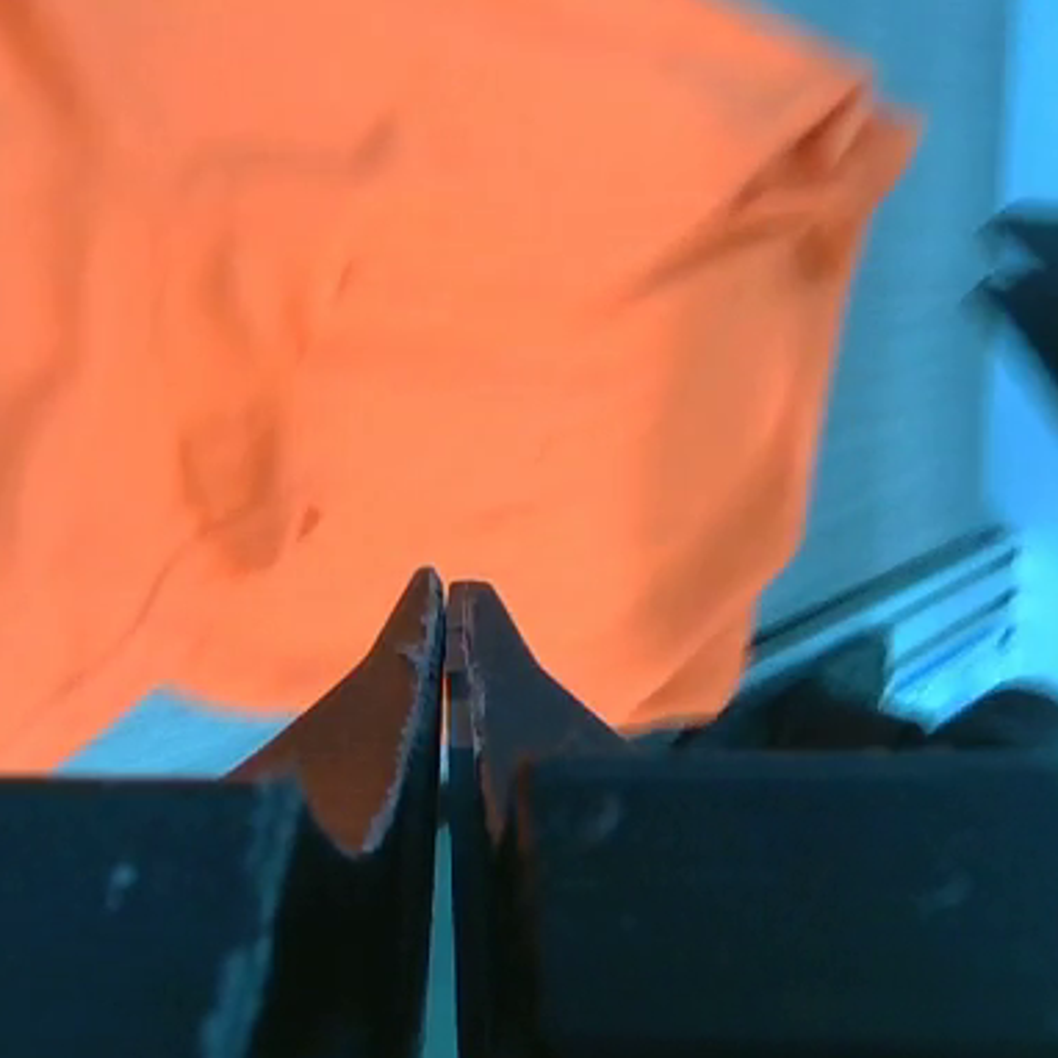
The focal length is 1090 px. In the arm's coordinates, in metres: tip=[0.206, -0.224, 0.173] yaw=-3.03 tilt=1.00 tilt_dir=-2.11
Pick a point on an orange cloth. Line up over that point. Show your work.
Orange cloth: pixel (145, 209)
Going straight down, the gripper lands at: (20, 476)
Gap right in the picture ≈ 0.032 m
Gap up in the picture ≈ 0.063 m
Picture right, in the arm's axes = (cos(yaw), sin(yaw)) = (cos(-3.03), sin(-3.03)) = (-0.994, -0.111)
Picture up, in the arm's axes = (-sin(yaw), cos(yaw)) = (0.111, -0.994)
Move = gap right × picture right + gap up × picture up = 0.032 × (-0.994, -0.111) + 0.063 × (0.111, -0.994) = (-0.025, -0.066) m
New position = tip + move = (0.206, -0.224) + (-0.025, -0.066) = (0.181, -0.290) m
Length of the move = √((-0.025)² + (-0.066)²) = 0.071 m
Lined up before the move (within 0.02 m)? 0.071 ≥ 0.02, so no
